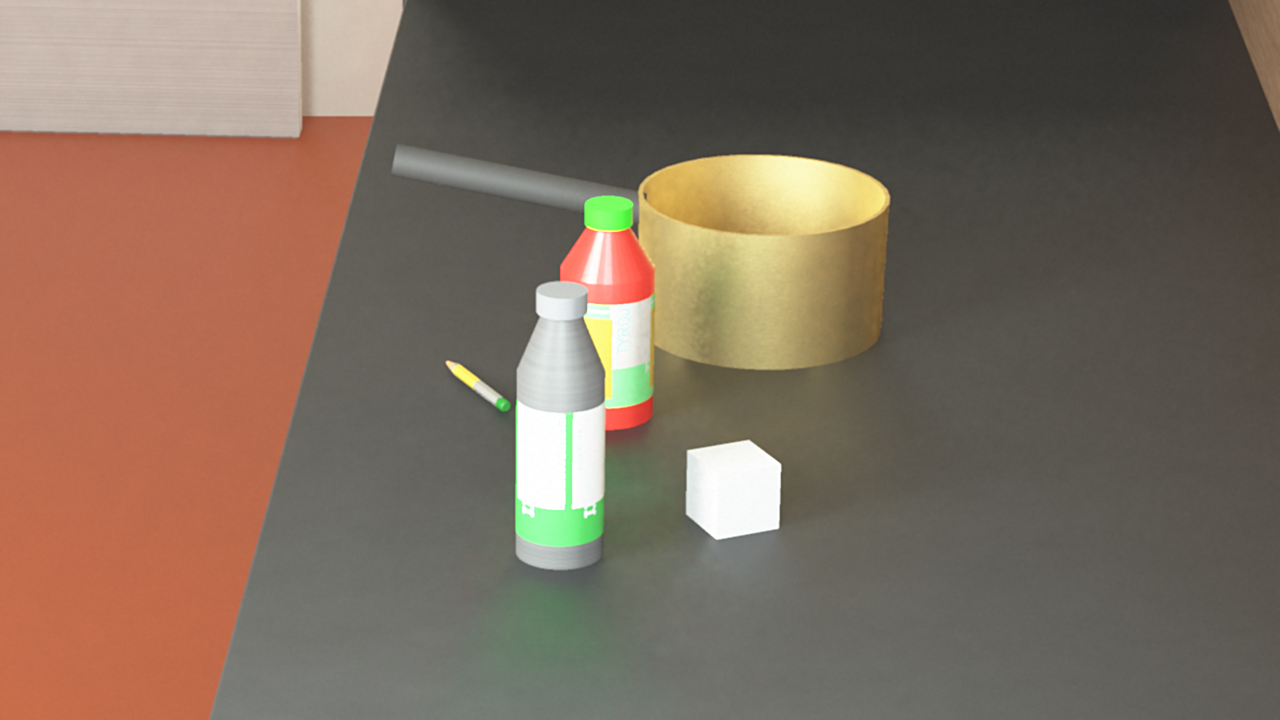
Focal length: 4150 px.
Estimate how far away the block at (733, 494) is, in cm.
261.6
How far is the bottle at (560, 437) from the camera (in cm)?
249.3
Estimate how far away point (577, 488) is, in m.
2.436
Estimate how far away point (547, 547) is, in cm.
244.8
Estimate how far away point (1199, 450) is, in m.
2.642
